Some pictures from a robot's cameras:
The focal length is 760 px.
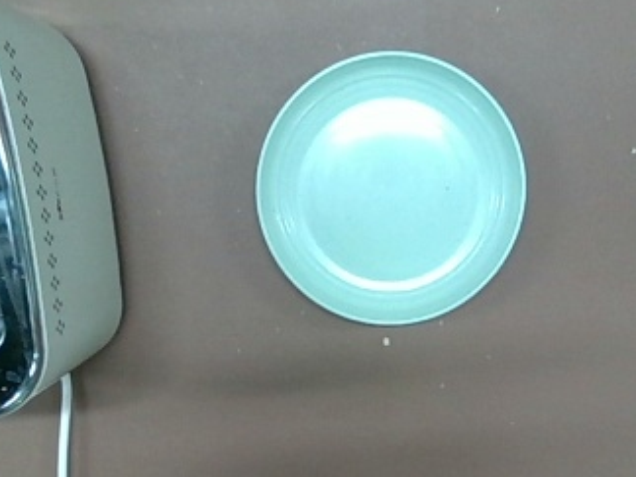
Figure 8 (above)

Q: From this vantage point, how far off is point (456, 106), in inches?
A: 22.4 in
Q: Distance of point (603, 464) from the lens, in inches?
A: 23.6 in
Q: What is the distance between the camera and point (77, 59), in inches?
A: 22.3 in
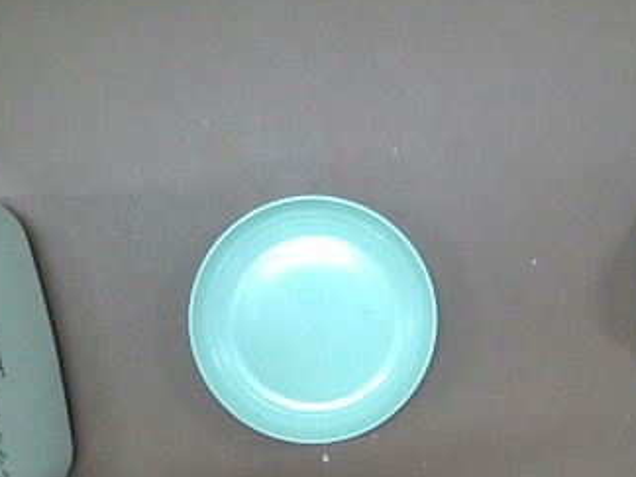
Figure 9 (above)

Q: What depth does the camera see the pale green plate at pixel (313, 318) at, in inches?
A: 24.5 in
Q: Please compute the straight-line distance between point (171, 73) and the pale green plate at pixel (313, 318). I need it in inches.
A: 9.0 in
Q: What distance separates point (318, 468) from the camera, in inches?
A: 24.5 in
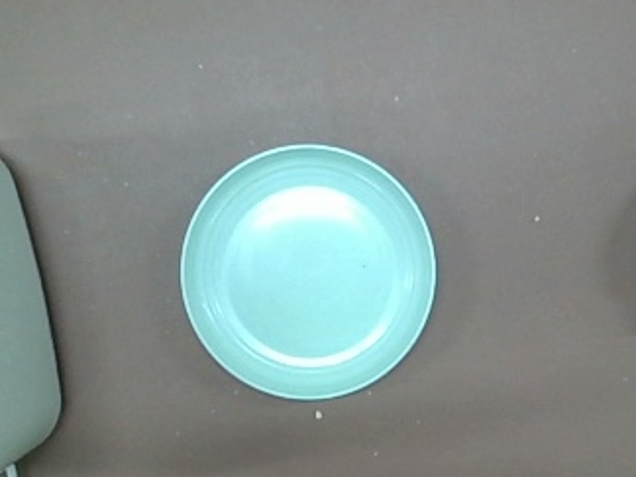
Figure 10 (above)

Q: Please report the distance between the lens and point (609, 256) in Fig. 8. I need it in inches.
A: 23.1 in
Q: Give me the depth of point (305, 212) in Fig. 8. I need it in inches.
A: 23.0 in
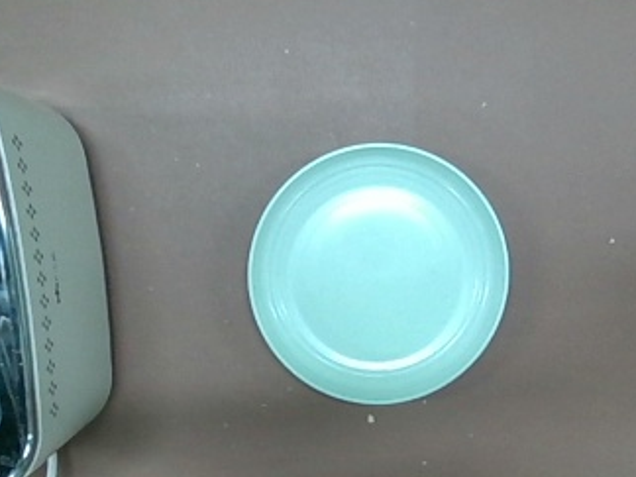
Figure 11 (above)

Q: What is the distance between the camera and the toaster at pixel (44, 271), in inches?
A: 18.1 in
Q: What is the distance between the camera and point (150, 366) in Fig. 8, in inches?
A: 23.8 in
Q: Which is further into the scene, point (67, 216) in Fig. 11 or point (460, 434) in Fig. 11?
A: Point (460, 434) in Fig. 11
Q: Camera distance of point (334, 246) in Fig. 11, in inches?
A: 23.4 in
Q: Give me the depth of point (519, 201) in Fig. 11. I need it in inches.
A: 23.6 in
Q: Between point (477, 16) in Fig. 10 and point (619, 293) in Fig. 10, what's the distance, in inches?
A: 9.9 in
